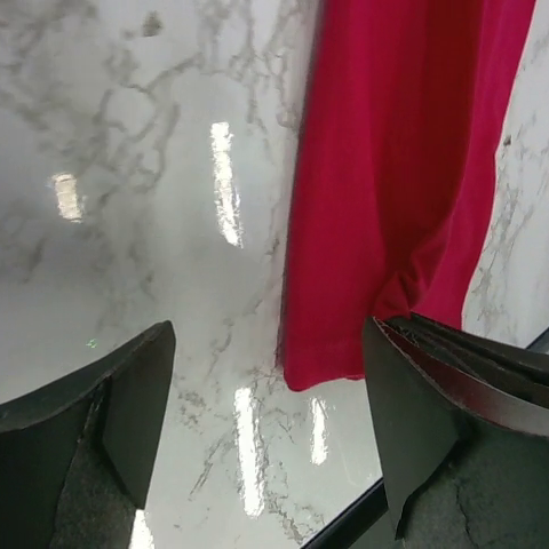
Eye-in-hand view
lateral gap to the red cloth seen at (413, 77)	right by 7.5 cm
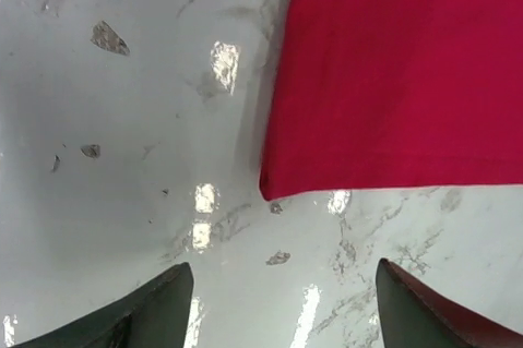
lateral gap to the red cloth seen at (431, 70)	right by 5.9 cm
